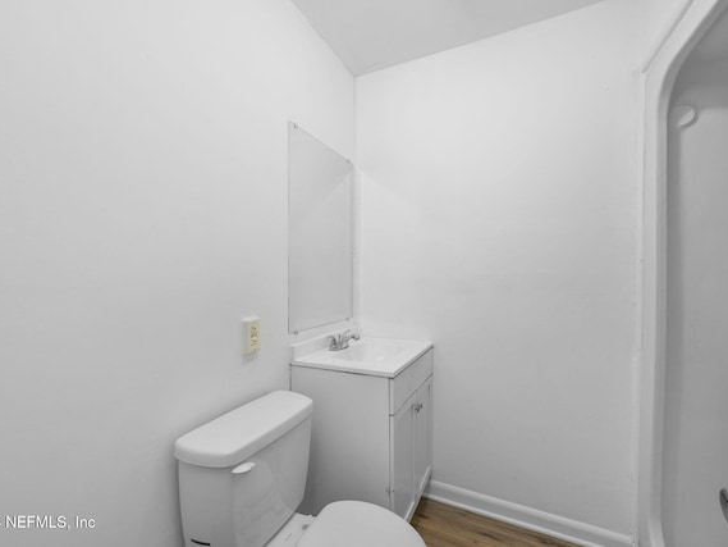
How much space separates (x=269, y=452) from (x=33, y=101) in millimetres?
1065

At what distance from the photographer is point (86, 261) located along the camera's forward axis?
81cm

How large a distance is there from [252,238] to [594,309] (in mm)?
1520

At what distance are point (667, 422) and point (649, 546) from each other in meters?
0.49

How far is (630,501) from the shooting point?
1.44 m

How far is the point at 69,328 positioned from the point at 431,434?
1.66 m

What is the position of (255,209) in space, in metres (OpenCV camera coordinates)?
(-0.43, -0.25, 1.32)

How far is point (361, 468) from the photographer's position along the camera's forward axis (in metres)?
1.38

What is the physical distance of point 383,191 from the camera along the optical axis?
195cm

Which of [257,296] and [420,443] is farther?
[420,443]

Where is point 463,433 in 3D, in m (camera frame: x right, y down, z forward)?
(0.52, 0.84, 1.75)

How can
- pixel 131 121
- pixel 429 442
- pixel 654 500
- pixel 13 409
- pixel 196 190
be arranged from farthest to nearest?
pixel 429 442 → pixel 654 500 → pixel 196 190 → pixel 131 121 → pixel 13 409

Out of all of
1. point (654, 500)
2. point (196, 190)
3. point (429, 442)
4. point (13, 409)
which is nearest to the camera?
point (13, 409)

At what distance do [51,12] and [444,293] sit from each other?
170cm

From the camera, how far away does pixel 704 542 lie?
4.11 feet

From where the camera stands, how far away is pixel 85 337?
0.80 meters

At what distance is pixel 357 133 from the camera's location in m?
2.04

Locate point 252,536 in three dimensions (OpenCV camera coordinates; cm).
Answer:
(-33, 77, 97)

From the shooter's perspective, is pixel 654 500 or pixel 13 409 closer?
pixel 13 409

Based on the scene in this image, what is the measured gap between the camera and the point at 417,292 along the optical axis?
1864 mm

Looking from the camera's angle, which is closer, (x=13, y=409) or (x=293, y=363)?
(x=13, y=409)

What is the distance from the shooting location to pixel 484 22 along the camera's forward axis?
1.62m

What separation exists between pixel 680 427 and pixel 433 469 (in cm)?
110
